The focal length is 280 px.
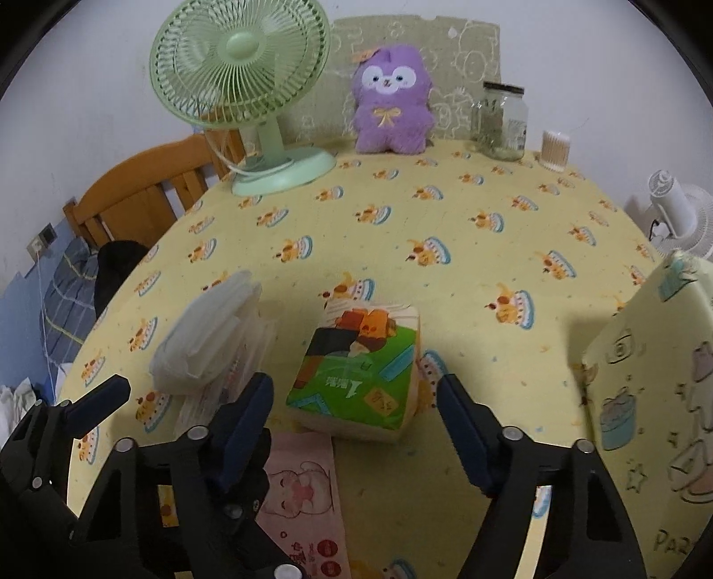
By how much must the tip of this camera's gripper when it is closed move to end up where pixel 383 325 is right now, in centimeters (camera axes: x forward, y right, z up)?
(0.9, 1.3, 2.7)

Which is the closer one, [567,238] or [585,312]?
[585,312]

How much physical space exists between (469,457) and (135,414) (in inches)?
8.17

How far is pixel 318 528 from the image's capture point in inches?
3.46

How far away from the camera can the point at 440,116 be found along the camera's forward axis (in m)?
0.421

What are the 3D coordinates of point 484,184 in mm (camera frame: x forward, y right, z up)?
(298, 165, 156)

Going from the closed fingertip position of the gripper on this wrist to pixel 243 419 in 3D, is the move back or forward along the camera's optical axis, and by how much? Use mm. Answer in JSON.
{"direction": "back", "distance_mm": 51}

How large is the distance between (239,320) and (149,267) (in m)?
0.245

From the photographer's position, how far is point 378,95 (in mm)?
338

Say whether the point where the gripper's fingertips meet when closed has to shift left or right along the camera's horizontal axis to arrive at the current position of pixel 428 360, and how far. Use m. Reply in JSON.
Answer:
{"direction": "right", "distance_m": 0.041}

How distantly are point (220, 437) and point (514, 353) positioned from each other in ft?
0.507

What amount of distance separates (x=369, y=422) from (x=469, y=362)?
72mm

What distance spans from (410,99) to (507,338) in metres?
0.390

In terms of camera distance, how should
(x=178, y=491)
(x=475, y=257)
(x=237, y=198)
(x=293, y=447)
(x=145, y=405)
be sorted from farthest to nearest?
(x=237, y=198), (x=475, y=257), (x=145, y=405), (x=293, y=447), (x=178, y=491)

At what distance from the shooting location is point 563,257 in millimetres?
193

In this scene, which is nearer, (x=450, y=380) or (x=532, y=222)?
(x=450, y=380)

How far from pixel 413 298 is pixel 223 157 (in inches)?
12.55

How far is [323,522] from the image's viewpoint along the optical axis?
3.54 inches

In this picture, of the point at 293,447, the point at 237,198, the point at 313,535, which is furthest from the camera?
the point at 237,198

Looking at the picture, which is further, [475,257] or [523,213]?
[523,213]

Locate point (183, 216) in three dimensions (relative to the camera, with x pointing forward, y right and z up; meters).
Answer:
(0.349, -0.264, 0.140)

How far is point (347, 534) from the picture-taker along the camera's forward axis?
0.092 m

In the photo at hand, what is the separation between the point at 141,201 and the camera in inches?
23.16

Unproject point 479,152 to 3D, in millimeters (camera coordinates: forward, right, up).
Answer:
(394, 220, 273)

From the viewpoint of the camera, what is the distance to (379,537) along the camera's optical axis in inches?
3.52

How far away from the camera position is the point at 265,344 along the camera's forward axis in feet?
0.557

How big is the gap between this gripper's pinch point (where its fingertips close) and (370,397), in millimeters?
18
